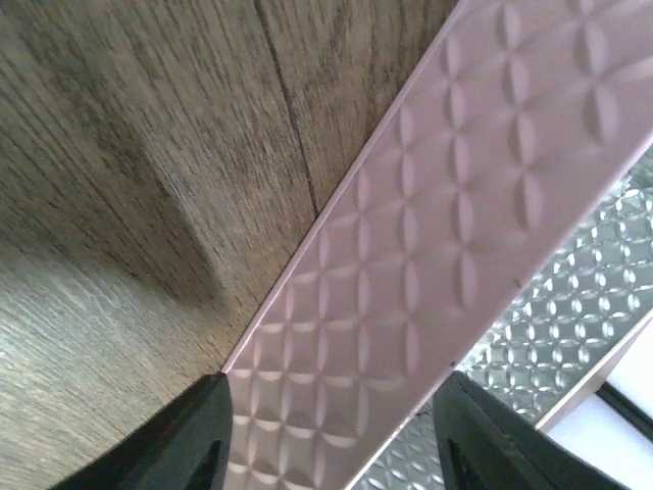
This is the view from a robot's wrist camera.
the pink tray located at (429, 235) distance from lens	8.2 cm.
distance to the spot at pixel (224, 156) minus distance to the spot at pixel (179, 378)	-3.2 cm.
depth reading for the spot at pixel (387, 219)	8.9 cm.
